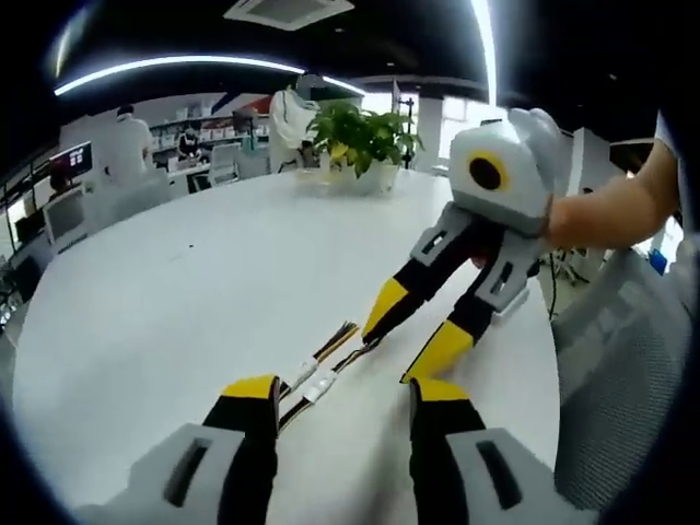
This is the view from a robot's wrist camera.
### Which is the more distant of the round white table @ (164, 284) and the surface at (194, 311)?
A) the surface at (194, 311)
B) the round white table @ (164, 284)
B

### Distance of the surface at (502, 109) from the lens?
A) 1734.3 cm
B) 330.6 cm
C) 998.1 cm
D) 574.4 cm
B

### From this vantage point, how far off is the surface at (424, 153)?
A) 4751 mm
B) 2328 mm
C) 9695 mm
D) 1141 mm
A

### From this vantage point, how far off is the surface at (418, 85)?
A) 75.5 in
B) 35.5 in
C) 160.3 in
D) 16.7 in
C

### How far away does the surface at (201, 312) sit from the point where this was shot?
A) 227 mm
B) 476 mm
A

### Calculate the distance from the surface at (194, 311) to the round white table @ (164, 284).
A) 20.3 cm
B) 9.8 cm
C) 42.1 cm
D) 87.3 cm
B

